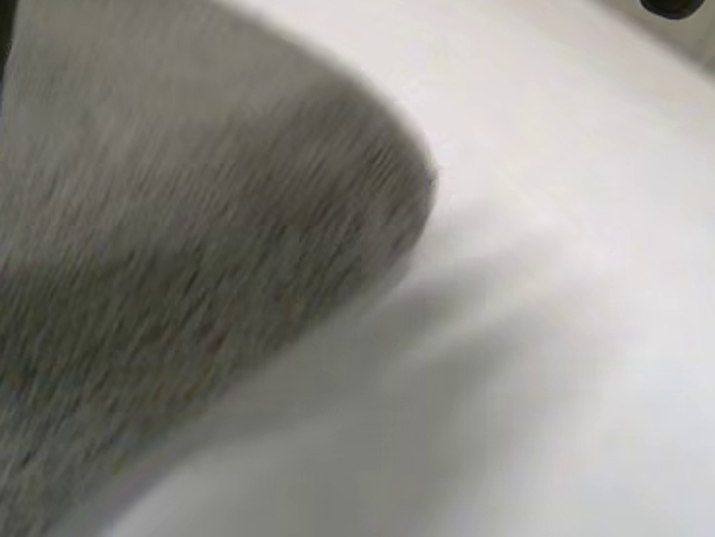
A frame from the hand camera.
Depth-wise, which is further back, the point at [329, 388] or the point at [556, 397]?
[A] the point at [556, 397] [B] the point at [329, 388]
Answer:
A
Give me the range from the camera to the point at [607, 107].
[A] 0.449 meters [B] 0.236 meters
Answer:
A
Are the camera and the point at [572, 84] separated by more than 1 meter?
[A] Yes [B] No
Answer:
B
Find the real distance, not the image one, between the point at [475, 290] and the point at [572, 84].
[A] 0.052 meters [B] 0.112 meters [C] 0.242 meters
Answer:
C
